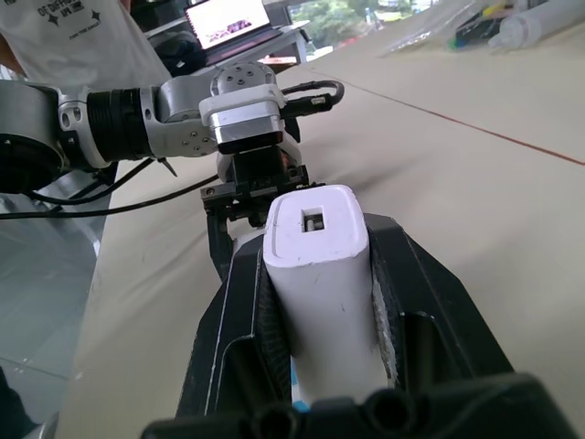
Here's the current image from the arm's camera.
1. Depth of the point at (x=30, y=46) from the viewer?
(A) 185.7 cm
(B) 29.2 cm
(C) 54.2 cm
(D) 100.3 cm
D
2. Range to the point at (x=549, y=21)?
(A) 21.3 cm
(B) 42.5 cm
B
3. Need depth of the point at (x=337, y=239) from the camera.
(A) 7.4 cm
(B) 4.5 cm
A
